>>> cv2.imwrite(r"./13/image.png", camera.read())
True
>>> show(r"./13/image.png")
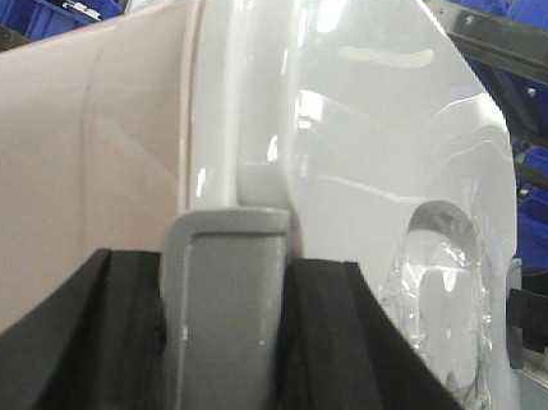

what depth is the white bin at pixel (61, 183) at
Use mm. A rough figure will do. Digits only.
165
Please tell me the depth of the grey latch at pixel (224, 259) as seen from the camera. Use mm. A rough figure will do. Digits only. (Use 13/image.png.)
101
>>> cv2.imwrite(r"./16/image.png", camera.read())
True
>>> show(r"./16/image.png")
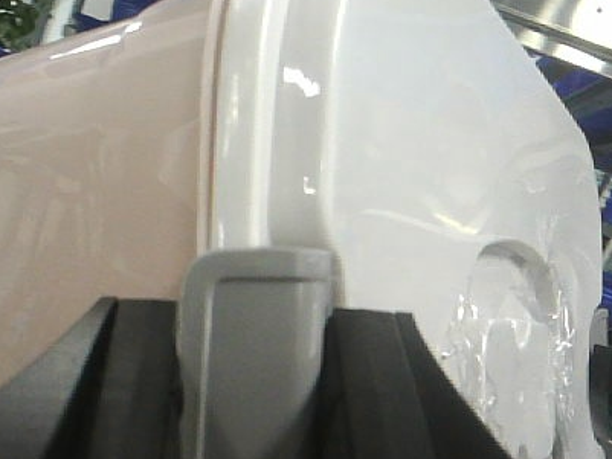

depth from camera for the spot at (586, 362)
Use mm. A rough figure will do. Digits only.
321
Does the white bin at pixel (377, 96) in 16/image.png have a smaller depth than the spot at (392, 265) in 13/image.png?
Yes.
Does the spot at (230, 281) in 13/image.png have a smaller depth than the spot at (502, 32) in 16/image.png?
Yes.
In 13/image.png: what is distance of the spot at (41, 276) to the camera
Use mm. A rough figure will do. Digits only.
174
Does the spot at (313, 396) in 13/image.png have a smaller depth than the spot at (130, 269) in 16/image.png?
Yes.
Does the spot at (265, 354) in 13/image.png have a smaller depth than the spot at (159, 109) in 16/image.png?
Yes.
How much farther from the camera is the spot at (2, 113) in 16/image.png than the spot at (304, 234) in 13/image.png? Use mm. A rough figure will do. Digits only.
52
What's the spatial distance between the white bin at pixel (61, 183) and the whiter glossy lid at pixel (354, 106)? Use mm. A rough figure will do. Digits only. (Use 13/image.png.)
80
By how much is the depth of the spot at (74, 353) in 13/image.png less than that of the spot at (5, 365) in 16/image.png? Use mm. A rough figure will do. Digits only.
91
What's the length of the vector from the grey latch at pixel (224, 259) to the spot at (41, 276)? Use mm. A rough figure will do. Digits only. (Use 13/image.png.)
93
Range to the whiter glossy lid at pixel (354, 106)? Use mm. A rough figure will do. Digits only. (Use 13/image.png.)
164
